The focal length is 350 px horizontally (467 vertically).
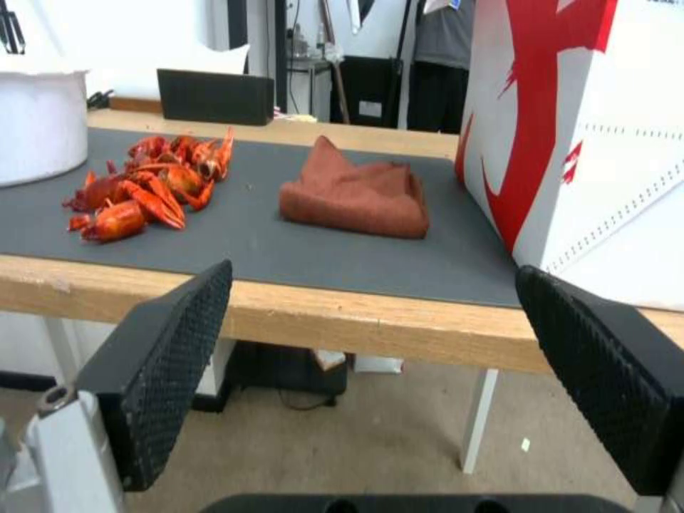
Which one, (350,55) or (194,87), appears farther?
(350,55)

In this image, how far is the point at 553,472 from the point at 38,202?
1.289 metres

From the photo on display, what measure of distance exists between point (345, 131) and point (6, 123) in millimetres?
545

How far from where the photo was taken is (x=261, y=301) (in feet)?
0.797

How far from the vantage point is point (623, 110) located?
0.771 feet

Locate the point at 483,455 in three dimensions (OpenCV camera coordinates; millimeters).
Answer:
(442, 464, 1077)

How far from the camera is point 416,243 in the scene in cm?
33.1

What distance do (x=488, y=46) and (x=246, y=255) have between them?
0.934 ft

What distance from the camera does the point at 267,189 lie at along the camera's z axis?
42.3 centimetres

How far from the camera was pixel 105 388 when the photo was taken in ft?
0.227

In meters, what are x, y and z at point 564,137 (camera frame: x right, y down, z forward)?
(0.160, -0.065, 0.246)

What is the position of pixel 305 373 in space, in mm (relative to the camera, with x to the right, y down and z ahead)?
(-128, 302, 1204)

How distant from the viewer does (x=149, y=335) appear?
8.2cm

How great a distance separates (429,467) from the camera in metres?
1.041

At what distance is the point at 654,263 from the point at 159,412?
356 millimetres

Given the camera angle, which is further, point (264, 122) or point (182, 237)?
point (264, 122)

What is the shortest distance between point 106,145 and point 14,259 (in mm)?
335

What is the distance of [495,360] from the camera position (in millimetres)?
238

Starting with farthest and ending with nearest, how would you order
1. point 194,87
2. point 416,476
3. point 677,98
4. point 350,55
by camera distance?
1. point 350,55
2. point 416,476
3. point 194,87
4. point 677,98

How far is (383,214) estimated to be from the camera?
1.109 ft

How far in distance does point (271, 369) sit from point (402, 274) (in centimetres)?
101.9

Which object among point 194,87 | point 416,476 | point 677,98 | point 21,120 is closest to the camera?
point 677,98

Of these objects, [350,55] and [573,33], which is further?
[350,55]
